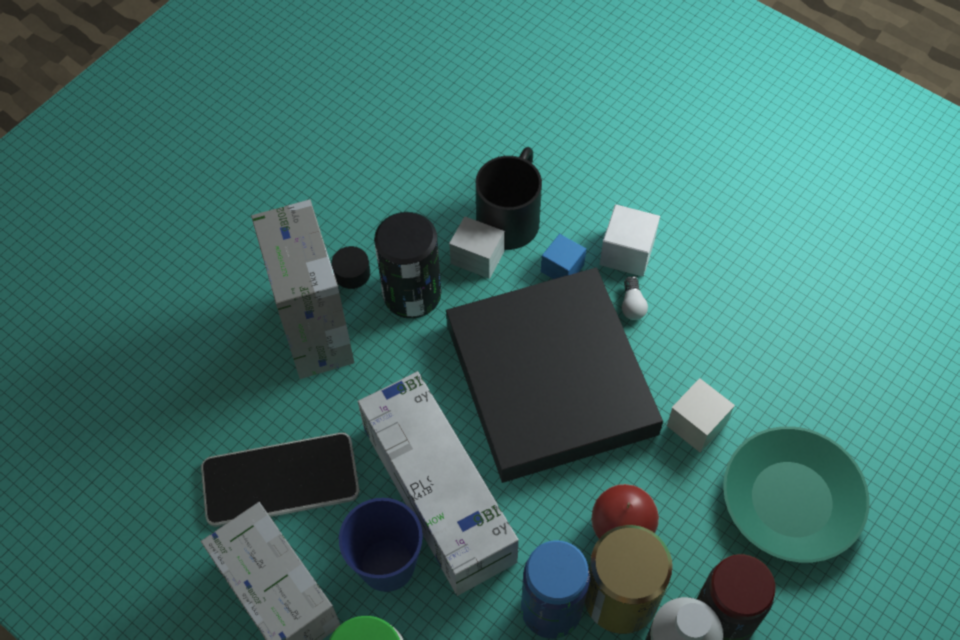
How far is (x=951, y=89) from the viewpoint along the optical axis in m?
2.392

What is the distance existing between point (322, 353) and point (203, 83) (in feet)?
1.477

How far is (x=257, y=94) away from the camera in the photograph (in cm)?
149.2

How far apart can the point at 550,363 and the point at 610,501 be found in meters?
0.172

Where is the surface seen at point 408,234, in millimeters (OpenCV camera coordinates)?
(-75, -89, 1240)

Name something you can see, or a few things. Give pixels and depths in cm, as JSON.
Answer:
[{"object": "block", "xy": [477, 247], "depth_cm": 132.5}, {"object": "bottle", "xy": [685, 622], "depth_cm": 102.7}]

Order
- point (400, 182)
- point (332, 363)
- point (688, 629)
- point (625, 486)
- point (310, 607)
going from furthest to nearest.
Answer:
point (400, 182)
point (332, 363)
point (625, 486)
point (310, 607)
point (688, 629)

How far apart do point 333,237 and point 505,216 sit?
212 mm

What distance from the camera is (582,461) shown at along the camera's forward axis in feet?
4.081

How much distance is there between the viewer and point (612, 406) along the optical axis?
1.234 metres

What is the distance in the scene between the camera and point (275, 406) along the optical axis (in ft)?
4.196

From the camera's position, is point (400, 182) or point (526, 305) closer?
point (526, 305)

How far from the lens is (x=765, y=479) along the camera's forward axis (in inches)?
48.33

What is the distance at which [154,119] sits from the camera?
1.474m

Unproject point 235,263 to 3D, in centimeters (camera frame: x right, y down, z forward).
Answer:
(-28.2, -6.5, 136.9)

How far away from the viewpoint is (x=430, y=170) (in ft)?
4.696

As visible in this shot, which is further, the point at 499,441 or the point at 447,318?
the point at 447,318

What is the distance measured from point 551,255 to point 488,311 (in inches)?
3.98
